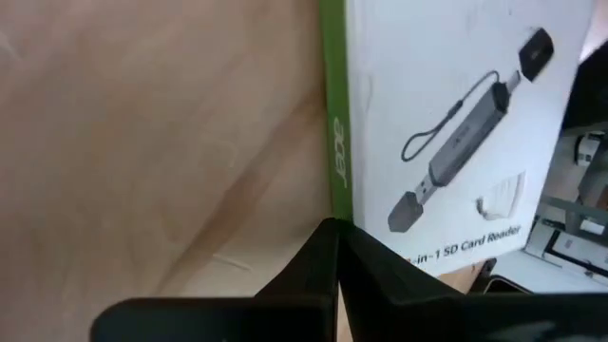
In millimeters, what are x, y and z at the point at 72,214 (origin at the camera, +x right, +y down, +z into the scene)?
(-49, 8, 64)

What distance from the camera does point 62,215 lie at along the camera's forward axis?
6.3 centimetres

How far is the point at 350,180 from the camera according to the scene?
0.315 ft

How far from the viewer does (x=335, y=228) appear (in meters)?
0.10

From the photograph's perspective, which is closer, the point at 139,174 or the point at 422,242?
the point at 139,174

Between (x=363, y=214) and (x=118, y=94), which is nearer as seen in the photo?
(x=118, y=94)

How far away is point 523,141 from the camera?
11.2 centimetres

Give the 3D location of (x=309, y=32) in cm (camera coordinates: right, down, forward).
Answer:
(0.1, -4.1, 8.8)

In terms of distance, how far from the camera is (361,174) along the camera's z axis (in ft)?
0.31

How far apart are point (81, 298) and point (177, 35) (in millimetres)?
64

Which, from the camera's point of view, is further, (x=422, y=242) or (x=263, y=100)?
(x=422, y=242)

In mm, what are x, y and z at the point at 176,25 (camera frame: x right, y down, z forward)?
(-29, -33, 67)

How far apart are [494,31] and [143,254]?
0.12 m

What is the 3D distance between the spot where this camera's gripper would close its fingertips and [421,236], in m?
0.03

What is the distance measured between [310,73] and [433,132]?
42mm

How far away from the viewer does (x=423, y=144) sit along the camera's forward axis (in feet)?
0.31

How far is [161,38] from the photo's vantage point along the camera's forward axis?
0.217 feet

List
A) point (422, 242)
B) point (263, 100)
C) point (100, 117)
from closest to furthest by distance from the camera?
1. point (100, 117)
2. point (263, 100)
3. point (422, 242)

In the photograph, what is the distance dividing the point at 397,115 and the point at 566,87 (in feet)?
0.23

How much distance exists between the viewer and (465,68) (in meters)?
0.09

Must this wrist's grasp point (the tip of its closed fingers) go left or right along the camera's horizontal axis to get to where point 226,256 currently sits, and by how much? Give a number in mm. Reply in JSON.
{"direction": "left", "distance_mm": 34}

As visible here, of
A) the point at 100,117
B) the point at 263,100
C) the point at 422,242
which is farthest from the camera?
the point at 422,242

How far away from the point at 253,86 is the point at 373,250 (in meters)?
0.05

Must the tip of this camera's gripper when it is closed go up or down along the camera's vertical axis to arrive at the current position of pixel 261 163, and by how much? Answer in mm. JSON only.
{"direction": "up", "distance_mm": 22}

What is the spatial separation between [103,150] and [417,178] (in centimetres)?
8.7

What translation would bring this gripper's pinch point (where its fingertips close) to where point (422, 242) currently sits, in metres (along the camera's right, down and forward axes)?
(0.033, 0.006, 0.003)

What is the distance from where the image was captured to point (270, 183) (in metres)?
0.10
